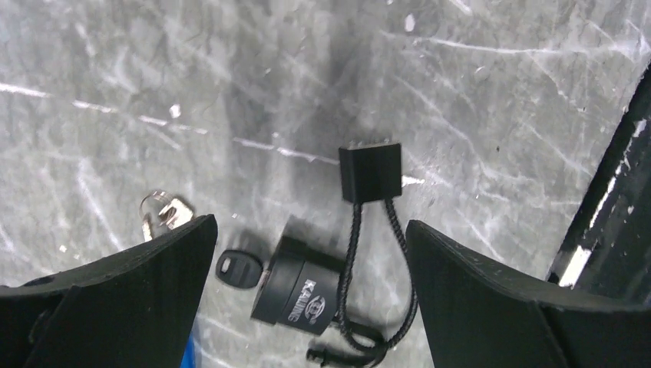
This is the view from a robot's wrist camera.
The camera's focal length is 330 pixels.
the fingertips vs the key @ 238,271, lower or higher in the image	higher
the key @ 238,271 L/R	left
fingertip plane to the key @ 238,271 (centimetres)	0.6
